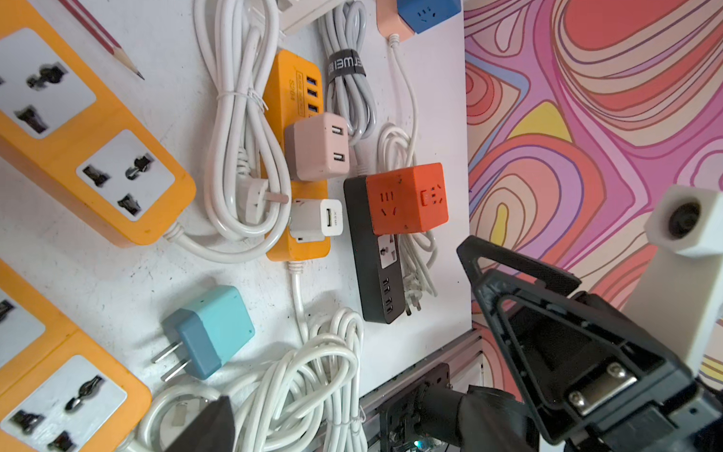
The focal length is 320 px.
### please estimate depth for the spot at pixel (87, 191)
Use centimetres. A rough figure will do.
15 cm

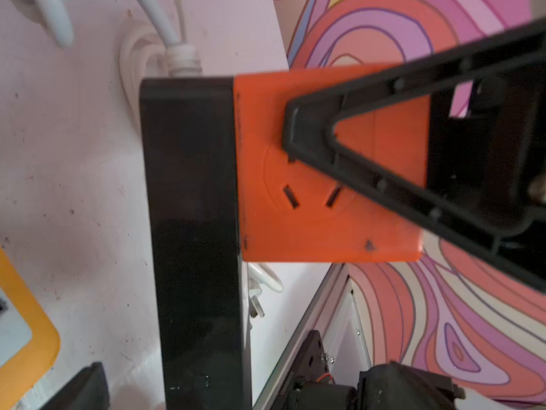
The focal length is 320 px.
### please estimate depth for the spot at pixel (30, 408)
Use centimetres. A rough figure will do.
14 cm

